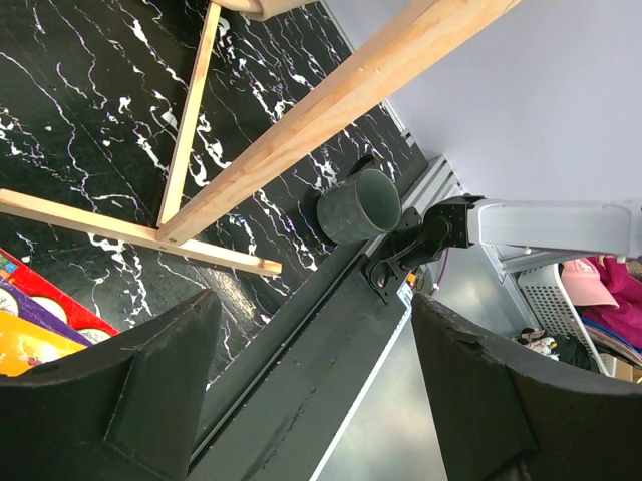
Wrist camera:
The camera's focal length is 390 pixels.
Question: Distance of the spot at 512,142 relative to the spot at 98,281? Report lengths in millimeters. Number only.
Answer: 752

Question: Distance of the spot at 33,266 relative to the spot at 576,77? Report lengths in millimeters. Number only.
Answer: 809

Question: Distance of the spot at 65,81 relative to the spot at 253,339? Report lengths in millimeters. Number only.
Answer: 327

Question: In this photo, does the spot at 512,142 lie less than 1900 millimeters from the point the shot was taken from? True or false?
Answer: true

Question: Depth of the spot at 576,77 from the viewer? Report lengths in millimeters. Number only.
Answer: 656

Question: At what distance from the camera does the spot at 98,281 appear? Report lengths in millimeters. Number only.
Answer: 356

